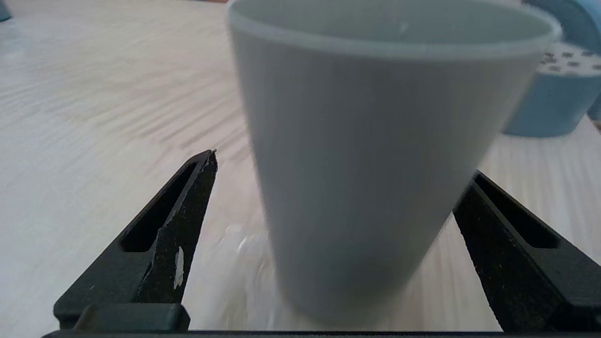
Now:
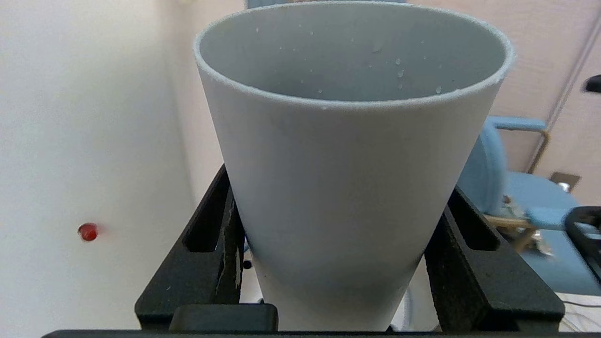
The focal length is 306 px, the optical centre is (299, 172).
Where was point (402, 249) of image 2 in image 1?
on the gripper
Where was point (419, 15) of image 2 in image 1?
out of view
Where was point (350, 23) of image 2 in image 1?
out of view
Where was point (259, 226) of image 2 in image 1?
on the gripper
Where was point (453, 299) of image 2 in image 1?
on the gripper
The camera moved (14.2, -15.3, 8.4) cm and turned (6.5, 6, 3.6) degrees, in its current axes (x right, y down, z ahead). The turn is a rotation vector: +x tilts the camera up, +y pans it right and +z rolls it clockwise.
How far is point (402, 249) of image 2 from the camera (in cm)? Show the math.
In image 1: it moves with the camera, so can't triangulate
Depth ≈ 8.1 cm
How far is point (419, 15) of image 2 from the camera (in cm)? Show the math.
In image 1: out of view, so can't triangulate
Depth ≈ 9.2 cm
